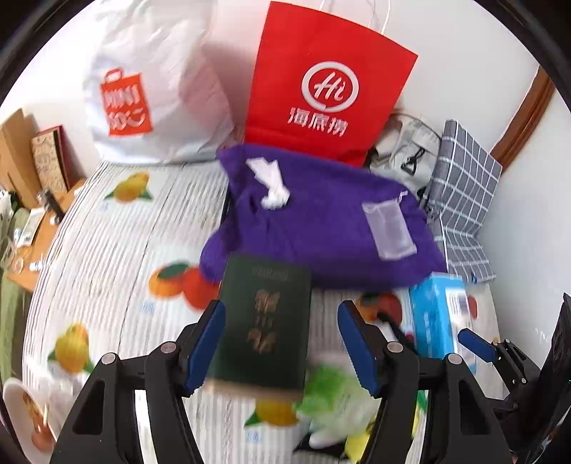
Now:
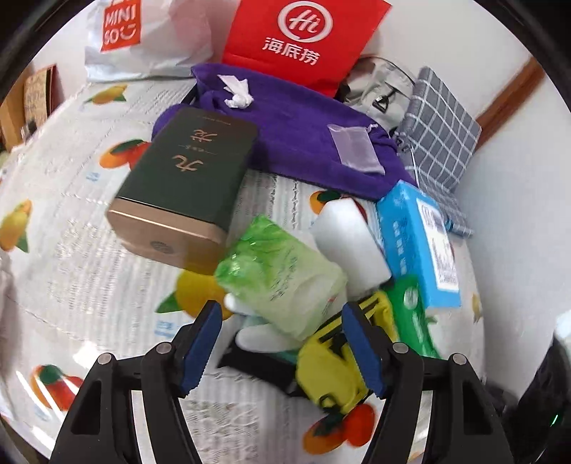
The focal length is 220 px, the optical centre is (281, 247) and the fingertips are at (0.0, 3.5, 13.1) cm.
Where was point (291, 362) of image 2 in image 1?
[342, 443]
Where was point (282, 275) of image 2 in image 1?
[341, 404]
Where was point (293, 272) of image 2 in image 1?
[349, 401]
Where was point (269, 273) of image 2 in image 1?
[332, 403]
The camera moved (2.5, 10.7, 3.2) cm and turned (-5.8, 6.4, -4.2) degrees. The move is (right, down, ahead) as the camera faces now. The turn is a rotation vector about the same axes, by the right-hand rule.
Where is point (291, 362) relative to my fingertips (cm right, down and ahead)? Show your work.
In image 1: (342, 443)
Lens distortion: too large to triangulate
Estimated depth ≈ 15.0 cm
Right of the camera ≈ 0.7 cm
Down from the camera ≈ 8.6 cm
From the fingertips = (right, down, depth) − fingertips = (0.7, 8.6, 15.0) − (0.0, 3.5, 13.1) = (0.7, 5.1, 1.9) cm
Between the fingers? no
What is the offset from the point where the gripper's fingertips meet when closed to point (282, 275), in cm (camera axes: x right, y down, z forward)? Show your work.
In image 1: (341, 404)
Lens distortion: too large to triangulate
Estimated depth ≈ 13.9 cm
Right of the camera = (x − centre x) × depth ÷ focal length = (282 − 281) × 13.9 ÷ 220 = 0.1 cm
Down from the camera = (y − centre y) × depth ÷ focal length = (275 − 247) × 13.9 ÷ 220 = 1.8 cm
From the fingertips = (right, down, depth) − fingertips = (0.1, 1.8, 13.9) − (0.0, 3.5, 13.1) = (0.1, -1.7, 0.8) cm
Between the fingers? maybe
